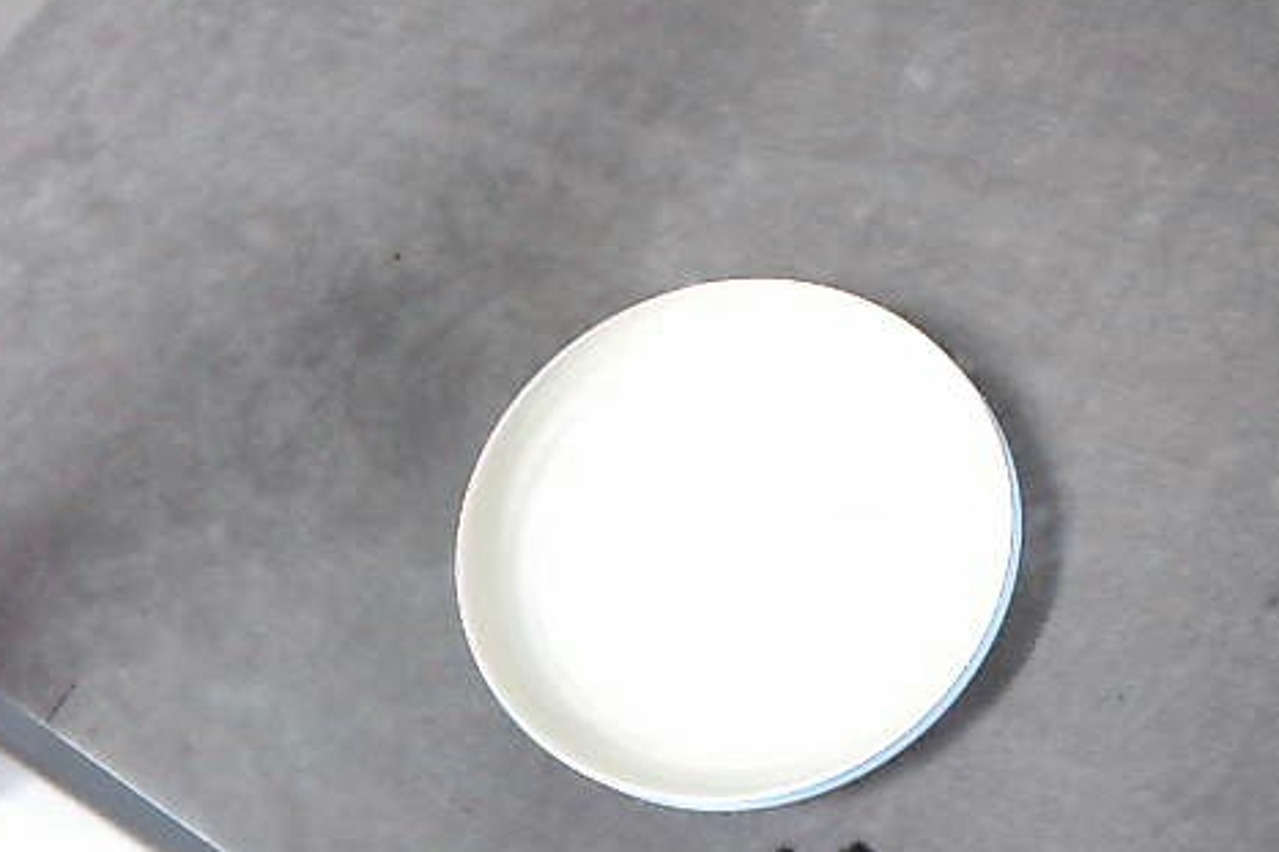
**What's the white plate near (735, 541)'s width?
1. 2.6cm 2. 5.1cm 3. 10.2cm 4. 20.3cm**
4

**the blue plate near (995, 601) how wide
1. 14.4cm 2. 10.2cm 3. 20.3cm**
3

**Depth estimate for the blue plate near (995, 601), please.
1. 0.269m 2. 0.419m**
2

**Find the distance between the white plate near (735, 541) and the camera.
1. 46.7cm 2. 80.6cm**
1

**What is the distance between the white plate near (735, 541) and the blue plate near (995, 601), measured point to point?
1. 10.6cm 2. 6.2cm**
1

